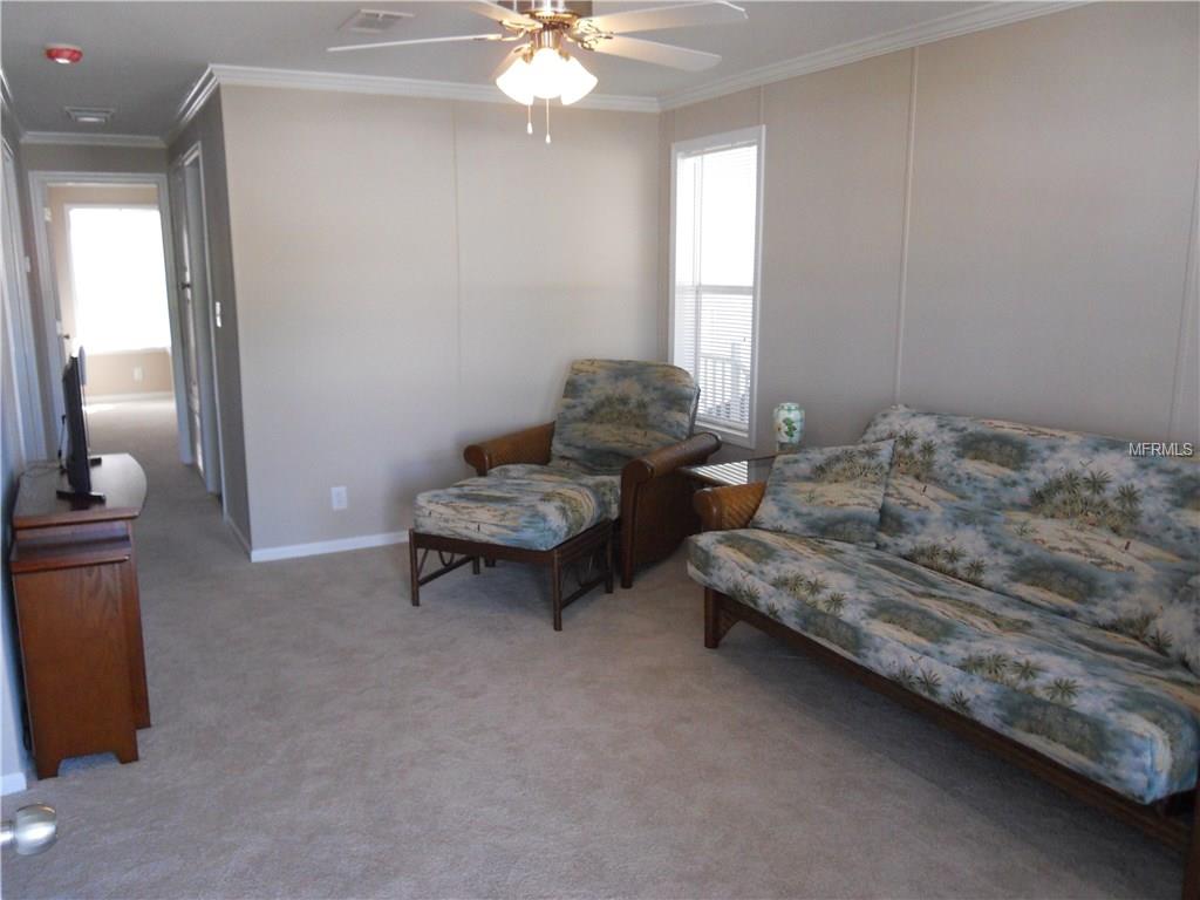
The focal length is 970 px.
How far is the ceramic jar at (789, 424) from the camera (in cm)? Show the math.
Edges: (789, 402), (789, 451)
Actual size ≈ 23.3 cm
Size in the image = 451 − 402 = 49 px
Distance from the camera = focal length × actual size / size in the image = 970 × 23.3 / 49 = 461.2 cm
